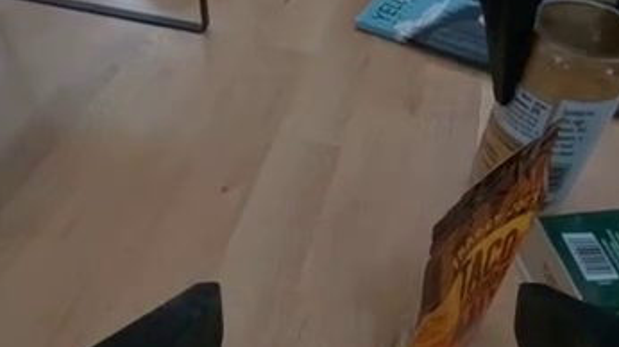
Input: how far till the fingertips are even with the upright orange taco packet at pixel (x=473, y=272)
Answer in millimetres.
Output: 97 millimetres.
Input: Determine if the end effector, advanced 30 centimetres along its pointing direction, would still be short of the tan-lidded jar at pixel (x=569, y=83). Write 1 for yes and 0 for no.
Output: 0
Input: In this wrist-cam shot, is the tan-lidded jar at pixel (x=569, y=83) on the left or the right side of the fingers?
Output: Right.
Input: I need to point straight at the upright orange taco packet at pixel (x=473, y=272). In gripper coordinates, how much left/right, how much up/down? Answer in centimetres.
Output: Right: 4.6 centimetres, down: 3.8 centimetres.
